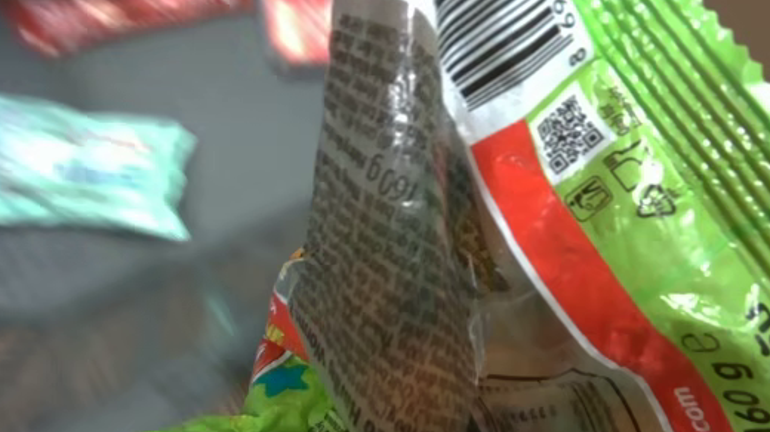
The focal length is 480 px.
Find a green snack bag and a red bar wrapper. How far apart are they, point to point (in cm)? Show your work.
Green snack bag: pixel (58, 166), depth ≈ 33.1 cm
Red bar wrapper: pixel (71, 17), depth ≈ 33.3 cm
Offset across the image ≈ 10.6 cm
Depth offset = 33.3 - 33.1 = 0.2 cm
Straight-line distance = sqrt(offset across the image^2 + depth offset^2) = sqrt(10.6^2 + 0.2^2) = 10.6 cm
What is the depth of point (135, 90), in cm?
35.2
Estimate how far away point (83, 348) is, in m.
0.360
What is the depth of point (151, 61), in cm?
35.7
